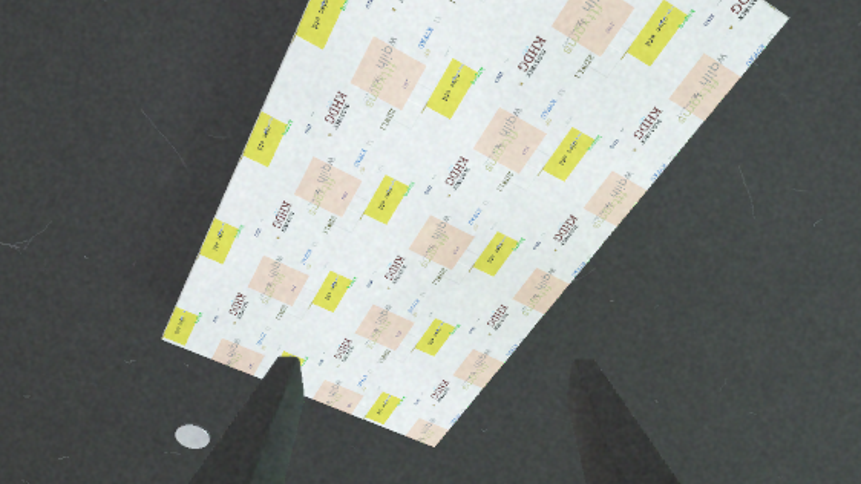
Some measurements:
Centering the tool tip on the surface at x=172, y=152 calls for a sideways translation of 12 centimeters left.
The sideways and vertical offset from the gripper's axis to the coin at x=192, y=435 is 15 centimeters left and 17 centimeters down.
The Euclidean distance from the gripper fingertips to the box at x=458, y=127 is 11 centimeters.
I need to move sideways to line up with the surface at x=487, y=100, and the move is 2 centimeters right.
